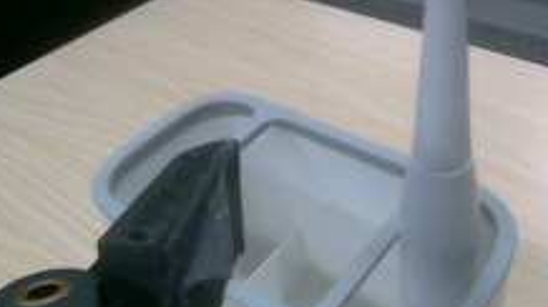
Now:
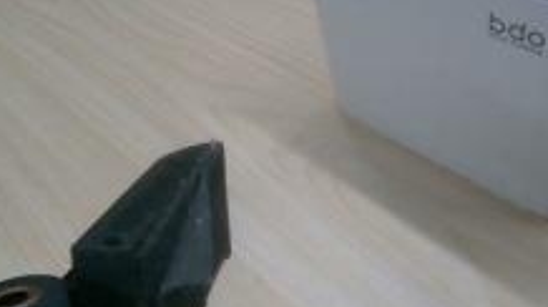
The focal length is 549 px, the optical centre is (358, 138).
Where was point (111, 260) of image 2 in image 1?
on the gripper
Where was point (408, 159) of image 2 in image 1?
out of view
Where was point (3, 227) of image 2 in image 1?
out of view
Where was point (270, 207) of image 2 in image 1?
out of view
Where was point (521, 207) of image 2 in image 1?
out of view
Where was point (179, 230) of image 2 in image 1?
on the gripper
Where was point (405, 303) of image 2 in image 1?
out of view
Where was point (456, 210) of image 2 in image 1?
out of view
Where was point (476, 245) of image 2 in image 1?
out of view
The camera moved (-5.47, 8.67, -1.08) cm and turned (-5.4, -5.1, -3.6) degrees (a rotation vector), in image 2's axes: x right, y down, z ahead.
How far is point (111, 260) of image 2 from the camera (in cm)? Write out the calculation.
In image 1: it moves with the camera, so can't triangulate
Depth by eye ~ 6.5 cm
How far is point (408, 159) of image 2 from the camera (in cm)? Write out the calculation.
In image 1: out of view, so can't triangulate
Depth by eye ~ 27.2 cm
